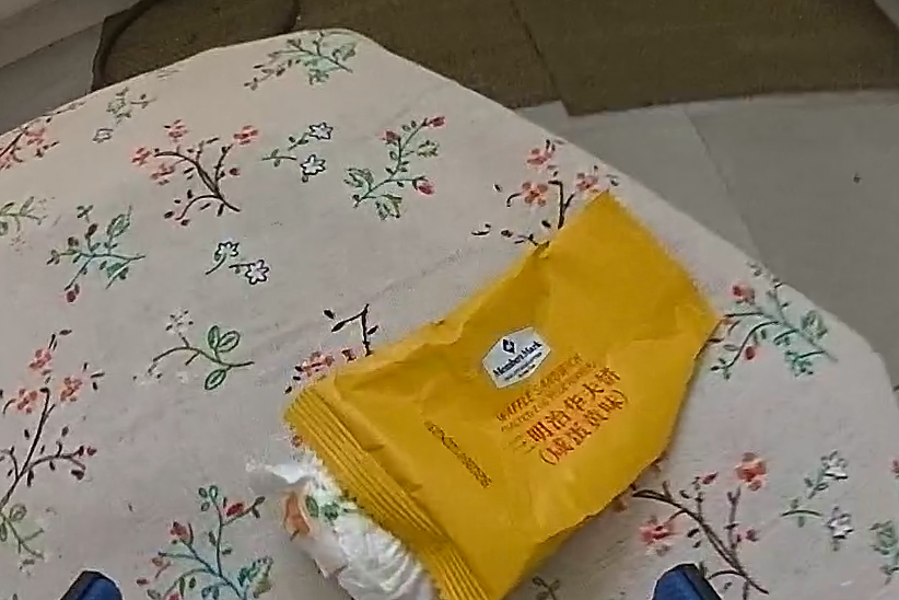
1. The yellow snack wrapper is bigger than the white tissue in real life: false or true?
true
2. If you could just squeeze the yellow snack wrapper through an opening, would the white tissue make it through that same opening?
yes
